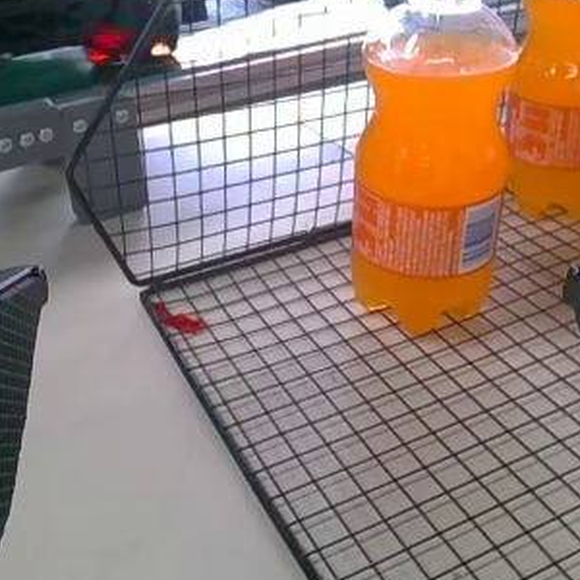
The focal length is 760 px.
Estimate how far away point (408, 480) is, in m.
0.27
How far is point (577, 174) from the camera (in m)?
0.39
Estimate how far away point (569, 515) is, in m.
0.26
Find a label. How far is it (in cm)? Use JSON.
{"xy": [405, 240], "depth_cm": 31.3}
